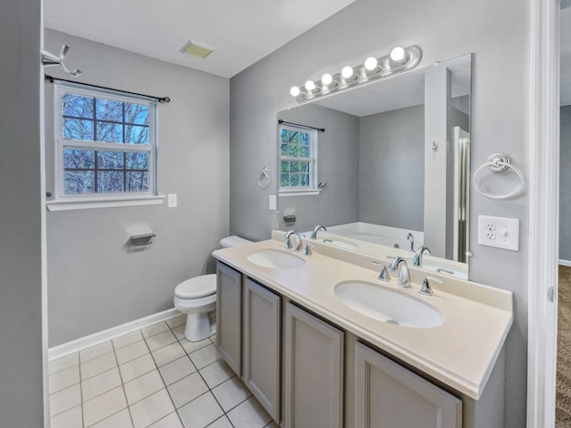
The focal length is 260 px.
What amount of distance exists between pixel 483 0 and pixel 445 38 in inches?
6.9

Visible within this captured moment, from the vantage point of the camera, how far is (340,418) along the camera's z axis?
1051mm

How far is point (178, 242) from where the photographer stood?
2616 mm

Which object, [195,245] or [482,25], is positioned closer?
[482,25]

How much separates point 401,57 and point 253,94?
1.51 metres

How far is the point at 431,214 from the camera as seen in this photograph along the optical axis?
135 cm

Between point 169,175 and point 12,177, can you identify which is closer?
point 12,177

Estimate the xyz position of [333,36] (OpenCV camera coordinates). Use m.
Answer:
(0.33, -1.22, 1.76)

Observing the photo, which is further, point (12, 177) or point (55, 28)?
point (55, 28)

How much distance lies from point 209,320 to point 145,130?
1883 millimetres

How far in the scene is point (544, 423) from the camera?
1008 millimetres

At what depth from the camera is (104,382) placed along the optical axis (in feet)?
5.88

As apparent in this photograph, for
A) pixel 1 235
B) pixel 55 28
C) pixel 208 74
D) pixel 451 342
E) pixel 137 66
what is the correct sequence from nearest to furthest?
pixel 1 235
pixel 451 342
pixel 55 28
pixel 137 66
pixel 208 74

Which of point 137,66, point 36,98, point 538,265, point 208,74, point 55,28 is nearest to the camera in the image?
point 36,98

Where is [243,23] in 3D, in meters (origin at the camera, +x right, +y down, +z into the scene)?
(-0.30, -1.38, 1.85)

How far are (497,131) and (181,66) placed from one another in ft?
8.55

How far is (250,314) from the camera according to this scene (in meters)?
1.55

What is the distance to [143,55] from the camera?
7.50 feet

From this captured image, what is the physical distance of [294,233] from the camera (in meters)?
2.03

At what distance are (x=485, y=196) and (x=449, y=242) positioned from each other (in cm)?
27

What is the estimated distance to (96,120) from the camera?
2.17m

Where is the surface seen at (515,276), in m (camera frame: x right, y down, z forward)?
(0.96, 0.26, 1.07)

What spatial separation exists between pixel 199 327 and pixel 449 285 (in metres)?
1.98
